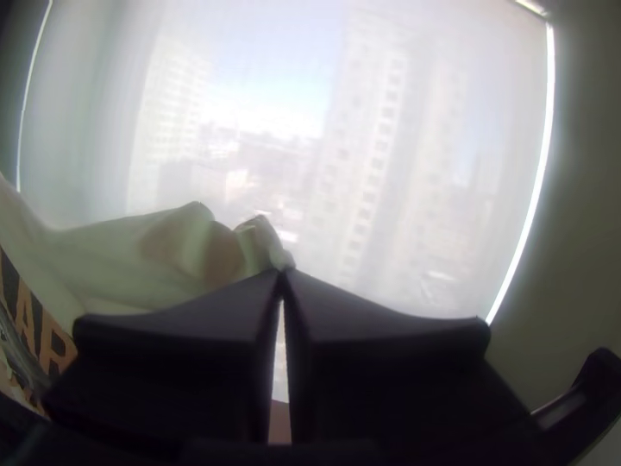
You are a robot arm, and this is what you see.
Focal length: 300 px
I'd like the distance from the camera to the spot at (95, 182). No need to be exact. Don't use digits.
seventy-eight centimetres
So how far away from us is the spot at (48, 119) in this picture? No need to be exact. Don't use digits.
seventy-three centimetres
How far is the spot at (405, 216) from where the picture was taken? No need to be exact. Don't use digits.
seventy-two centimetres
